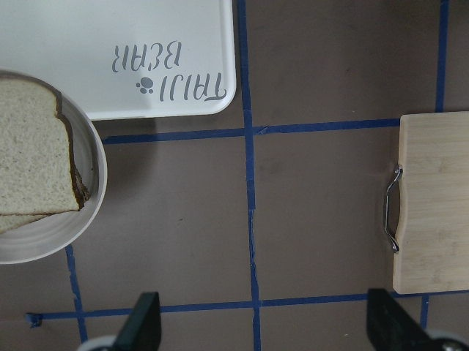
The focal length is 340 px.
Q1. am i left of the plate at pixel (x=37, y=240)
(yes/no)
A1. No.

Q2. How much more must the gripper move forward for its fingers to be level with the plate at pixel (x=37, y=240) (mm)? A rough figure will do.
A2. 248 mm forward.

